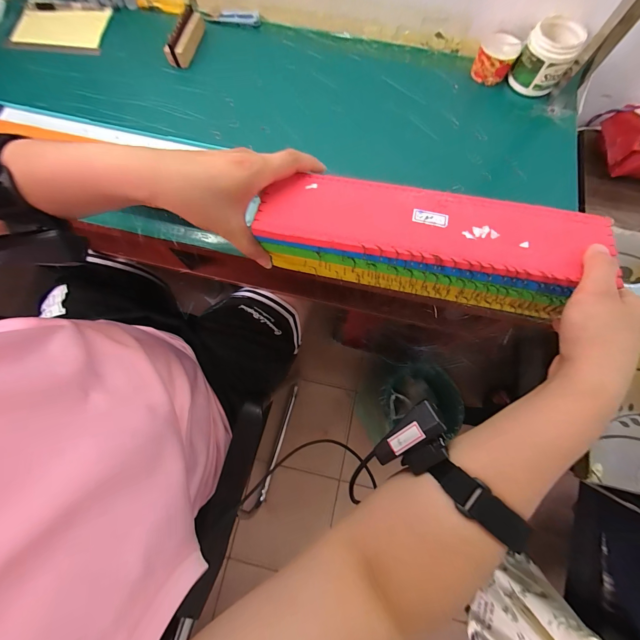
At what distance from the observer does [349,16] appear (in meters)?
0.49

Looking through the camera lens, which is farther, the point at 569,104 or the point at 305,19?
the point at 305,19

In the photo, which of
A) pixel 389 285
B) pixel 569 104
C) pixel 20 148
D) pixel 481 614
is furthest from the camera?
pixel 481 614

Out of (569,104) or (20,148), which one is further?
(569,104)

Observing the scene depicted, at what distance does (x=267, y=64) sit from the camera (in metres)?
0.47

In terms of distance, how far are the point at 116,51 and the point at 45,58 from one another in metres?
0.12

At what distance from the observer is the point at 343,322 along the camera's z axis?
0.98 meters

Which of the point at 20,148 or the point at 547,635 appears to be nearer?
the point at 20,148

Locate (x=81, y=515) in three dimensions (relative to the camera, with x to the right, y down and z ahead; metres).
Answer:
(-0.141, 0.115, 0.170)

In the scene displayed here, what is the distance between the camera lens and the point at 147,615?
0.16 meters

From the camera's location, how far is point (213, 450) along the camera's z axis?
42.0 centimetres

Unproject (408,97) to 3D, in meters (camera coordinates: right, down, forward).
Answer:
(0.138, -0.349, 0.452)

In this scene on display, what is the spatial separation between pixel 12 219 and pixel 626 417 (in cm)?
74.8

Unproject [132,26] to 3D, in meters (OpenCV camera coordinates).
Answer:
(-0.325, -0.507, 0.498)

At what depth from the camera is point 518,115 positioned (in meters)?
0.46

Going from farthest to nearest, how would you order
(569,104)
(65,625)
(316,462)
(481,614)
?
(316,462) > (481,614) > (569,104) > (65,625)

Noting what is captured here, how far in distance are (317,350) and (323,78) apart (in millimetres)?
761

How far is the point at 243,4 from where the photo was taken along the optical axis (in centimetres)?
48.7

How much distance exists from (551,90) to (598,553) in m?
0.85

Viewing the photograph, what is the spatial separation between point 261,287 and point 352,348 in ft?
1.76

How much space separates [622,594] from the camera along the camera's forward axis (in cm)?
52.7

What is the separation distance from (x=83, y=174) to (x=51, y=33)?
516mm

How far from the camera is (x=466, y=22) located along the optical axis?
1.489ft
